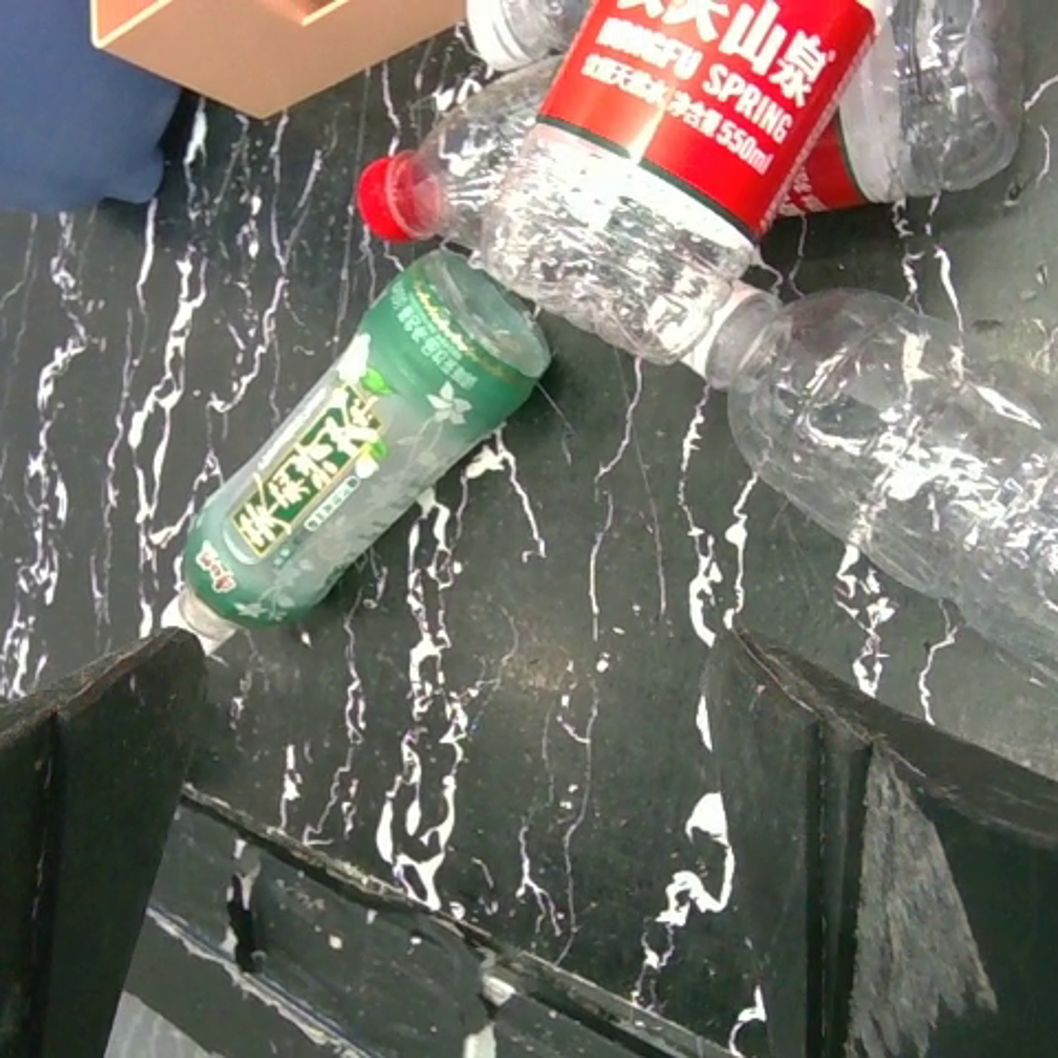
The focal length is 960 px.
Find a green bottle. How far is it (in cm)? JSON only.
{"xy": [441, 364], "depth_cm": 32.8}
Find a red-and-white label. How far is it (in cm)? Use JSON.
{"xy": [699, 82], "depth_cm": 20.2}
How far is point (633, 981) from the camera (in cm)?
34.7
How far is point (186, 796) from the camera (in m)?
0.514
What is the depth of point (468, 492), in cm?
39.5
